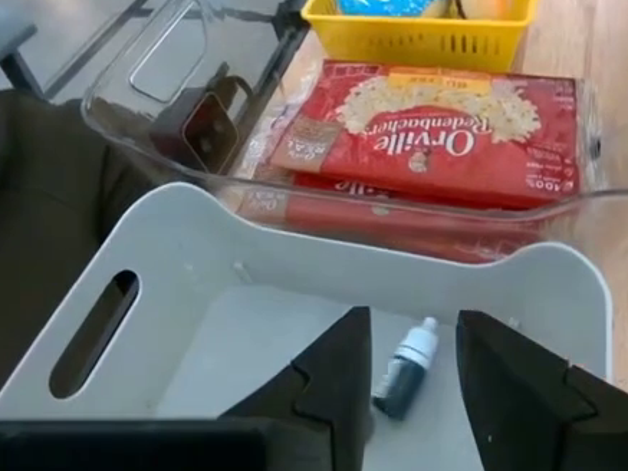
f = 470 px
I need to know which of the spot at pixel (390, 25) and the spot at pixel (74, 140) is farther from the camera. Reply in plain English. It's the spot at pixel (74, 140).
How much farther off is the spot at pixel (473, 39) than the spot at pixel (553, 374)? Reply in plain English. Roughly 22.1 cm.
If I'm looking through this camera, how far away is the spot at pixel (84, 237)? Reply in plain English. Around 59.0 cm.
